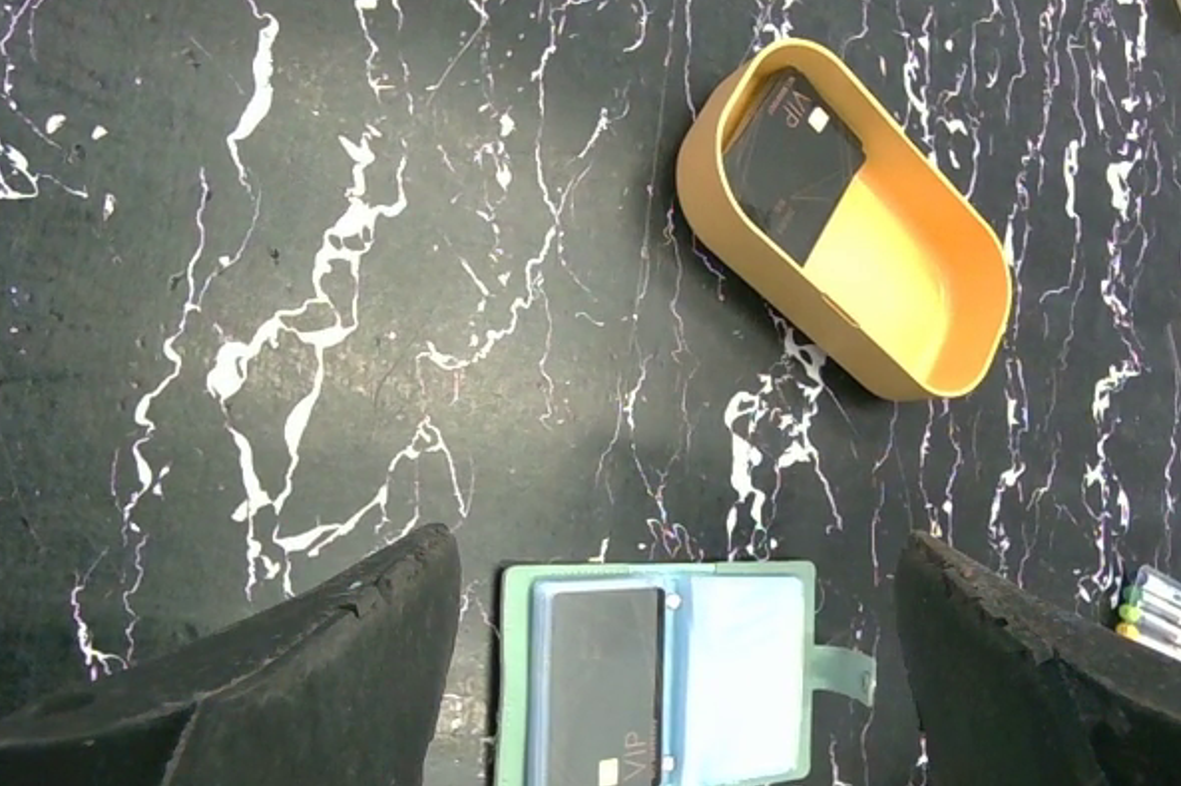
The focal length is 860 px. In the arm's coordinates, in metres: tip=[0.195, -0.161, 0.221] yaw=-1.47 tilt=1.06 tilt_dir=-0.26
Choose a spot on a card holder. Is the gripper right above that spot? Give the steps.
Card holder: pixel (658, 689)
Where the gripper would land: (382, 531)
Offset right in the picture ≈ 0.113 m
Offset up in the picture ≈ -0.068 m
Picture right, in the arm's axes = (cos(yaw), sin(yaw)) = (cos(-1.47), sin(-1.47)) = (0.101, -0.995)
Picture up, in the arm's axes = (-sin(yaw), cos(yaw)) = (0.995, 0.101)
Move = offset right * picture right + offset up * picture up = 0.113 * (0.101, -0.995) + (-0.068) * (0.995, 0.101) = (-0.056, -0.119) m
New position = tip + move = (0.195, -0.161) + (-0.056, -0.119) = (0.139, -0.280) m
Length of the move = sqrt((-0.056)^2 + (-0.119)^2) = 0.132 m
Lined up (within 0.02 m)? 0.132 >= 0.02, so no
